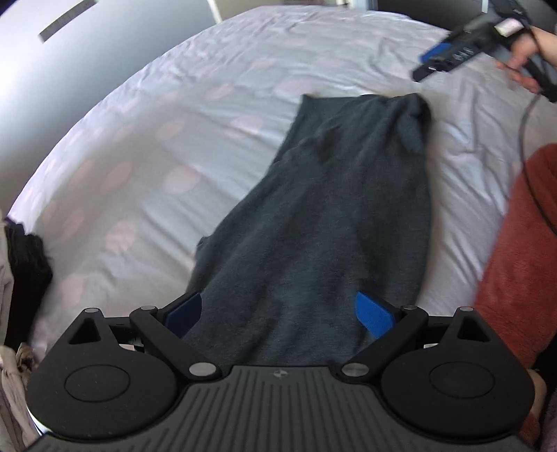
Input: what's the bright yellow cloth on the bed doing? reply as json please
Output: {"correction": "the cloth on the bed is dark grey, not bright yellow", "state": "lying loosely spread out and wrinkled"}
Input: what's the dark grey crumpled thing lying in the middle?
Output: it's a piece of dark grey cloth, maybe a garment, spread out on the bed.
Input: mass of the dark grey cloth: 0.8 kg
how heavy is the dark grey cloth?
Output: the dark grey cloth has a mass of 0.8 kg.
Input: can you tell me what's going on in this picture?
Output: a black gripper is in front of a dark grey cloth lying on a pale spotted bed sheet, while a hand at the upper right holds another black device near the cloth's far corner.
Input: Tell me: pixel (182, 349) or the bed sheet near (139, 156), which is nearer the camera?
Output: pixel (182, 349)
